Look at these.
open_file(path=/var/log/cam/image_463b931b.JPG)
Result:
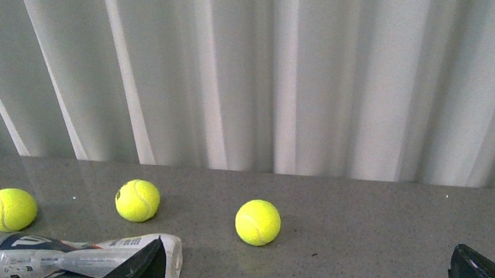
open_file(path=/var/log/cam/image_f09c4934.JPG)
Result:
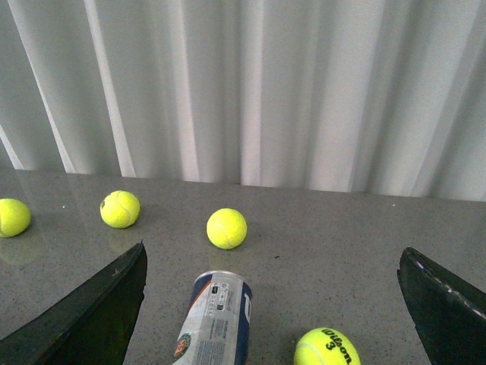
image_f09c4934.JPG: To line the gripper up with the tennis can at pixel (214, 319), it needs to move 1.5 inches left.
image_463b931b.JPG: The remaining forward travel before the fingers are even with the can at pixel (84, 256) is 8.7 inches.
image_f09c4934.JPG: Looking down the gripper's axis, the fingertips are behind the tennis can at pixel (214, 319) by 5.2 inches.
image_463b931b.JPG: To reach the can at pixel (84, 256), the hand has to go left.
